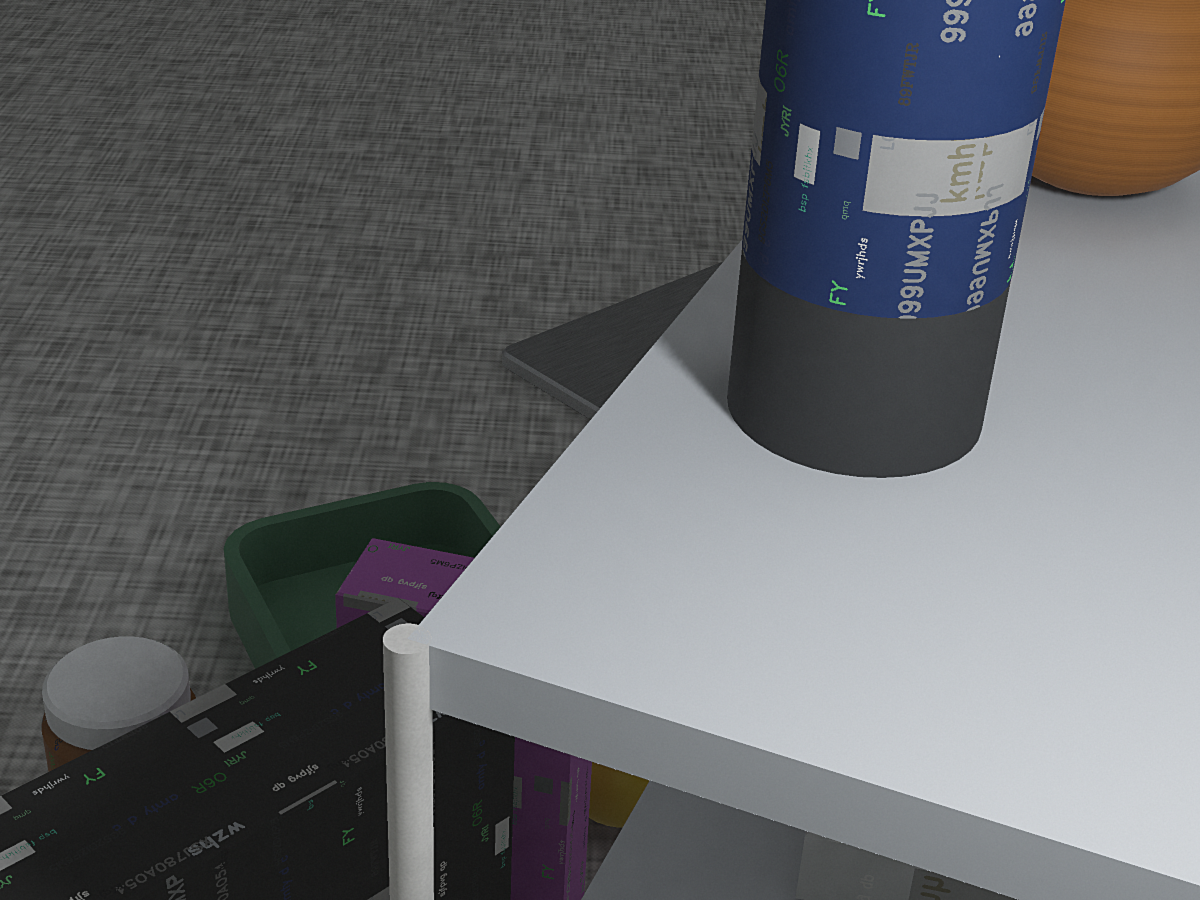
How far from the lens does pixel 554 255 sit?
1.267 metres

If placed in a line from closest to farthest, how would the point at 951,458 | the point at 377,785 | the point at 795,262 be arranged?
the point at 795,262, the point at 951,458, the point at 377,785

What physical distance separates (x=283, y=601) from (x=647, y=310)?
1.248 ft

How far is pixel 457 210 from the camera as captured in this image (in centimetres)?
132.5

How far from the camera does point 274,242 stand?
4.147 ft

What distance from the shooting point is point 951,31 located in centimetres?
32.8

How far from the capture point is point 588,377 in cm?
109.4

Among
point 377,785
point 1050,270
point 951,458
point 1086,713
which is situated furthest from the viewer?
point 377,785

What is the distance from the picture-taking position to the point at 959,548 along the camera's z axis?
0.361 metres

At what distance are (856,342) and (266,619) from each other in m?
0.522

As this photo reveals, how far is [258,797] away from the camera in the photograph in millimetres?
494

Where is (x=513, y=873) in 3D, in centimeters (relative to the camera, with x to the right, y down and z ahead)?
(-3.3, 16.3, 66.2)

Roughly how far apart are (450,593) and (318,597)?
57.9cm

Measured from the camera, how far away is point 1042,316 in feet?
1.483

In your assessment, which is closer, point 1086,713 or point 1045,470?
point 1086,713

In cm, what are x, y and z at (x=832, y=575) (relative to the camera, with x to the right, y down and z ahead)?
(4.7, 2.6, 35.1)

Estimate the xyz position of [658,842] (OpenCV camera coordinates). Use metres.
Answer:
(0.018, 0.118, 0.517)

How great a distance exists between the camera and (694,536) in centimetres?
36.0

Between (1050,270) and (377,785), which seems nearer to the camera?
(1050,270)

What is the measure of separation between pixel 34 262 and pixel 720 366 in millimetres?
913

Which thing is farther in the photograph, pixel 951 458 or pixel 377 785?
pixel 377 785

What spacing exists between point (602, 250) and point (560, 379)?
8.49 inches

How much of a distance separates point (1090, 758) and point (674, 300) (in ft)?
2.941
